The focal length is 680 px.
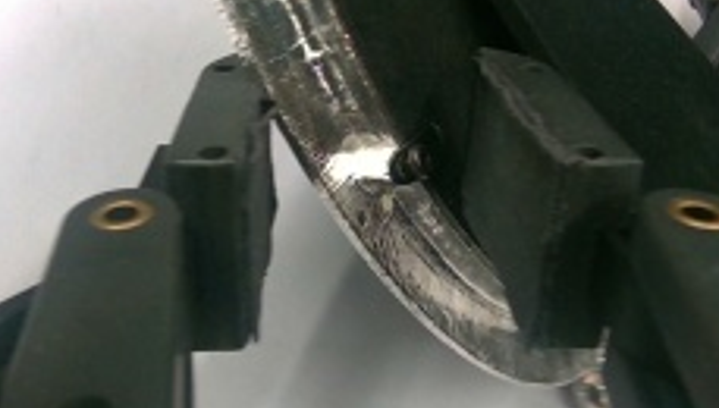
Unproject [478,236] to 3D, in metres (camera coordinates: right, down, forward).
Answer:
(0.017, 0.004, 0.099)

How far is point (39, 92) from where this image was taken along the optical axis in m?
0.165

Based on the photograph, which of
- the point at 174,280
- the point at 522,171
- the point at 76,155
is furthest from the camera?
the point at 76,155

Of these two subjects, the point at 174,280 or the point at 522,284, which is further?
the point at 522,284

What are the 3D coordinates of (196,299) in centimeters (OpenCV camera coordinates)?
(-1.9, 1.1, 8.0)

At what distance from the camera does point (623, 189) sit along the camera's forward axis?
0.259 feet

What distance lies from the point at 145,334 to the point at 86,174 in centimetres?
11.1

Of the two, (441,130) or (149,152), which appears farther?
(149,152)

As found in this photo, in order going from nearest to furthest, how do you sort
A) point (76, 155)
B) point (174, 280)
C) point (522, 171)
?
point (174, 280) < point (522, 171) < point (76, 155)

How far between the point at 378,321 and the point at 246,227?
85 millimetres

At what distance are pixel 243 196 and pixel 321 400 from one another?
0.259 feet

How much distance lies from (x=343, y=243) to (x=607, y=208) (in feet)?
0.312

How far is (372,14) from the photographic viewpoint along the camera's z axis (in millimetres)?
93

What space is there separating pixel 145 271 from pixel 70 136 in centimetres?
11.0

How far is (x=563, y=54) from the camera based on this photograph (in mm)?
112

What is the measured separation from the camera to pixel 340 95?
3.60 inches

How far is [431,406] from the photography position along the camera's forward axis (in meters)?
0.152

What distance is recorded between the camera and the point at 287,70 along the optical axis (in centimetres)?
9.0

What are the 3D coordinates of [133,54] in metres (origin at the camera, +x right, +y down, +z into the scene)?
(-0.062, -0.041, 0.181)

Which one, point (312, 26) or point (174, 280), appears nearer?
point (174, 280)

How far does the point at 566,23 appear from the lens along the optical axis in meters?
0.115

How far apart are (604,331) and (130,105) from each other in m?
0.131

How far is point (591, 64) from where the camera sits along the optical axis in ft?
0.384
